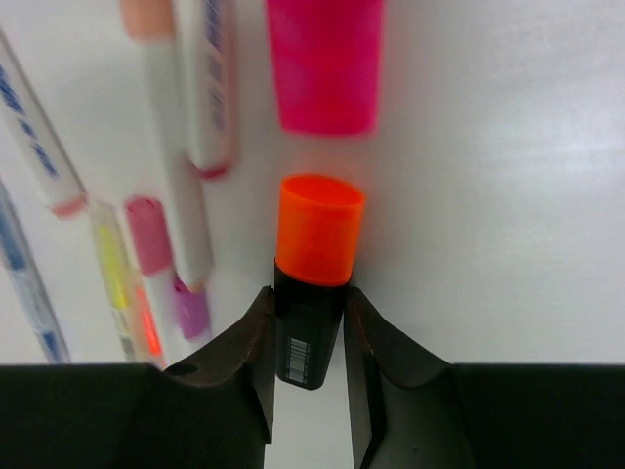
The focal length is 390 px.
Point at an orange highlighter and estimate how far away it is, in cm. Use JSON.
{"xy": [322, 209], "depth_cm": 11.1}
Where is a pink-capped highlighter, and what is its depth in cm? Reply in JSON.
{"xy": [326, 41], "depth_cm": 8.5}
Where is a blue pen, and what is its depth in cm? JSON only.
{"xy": [16, 253], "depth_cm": 17.2}
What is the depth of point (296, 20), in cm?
8.4
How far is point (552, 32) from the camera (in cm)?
8.6
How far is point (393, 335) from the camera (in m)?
0.095
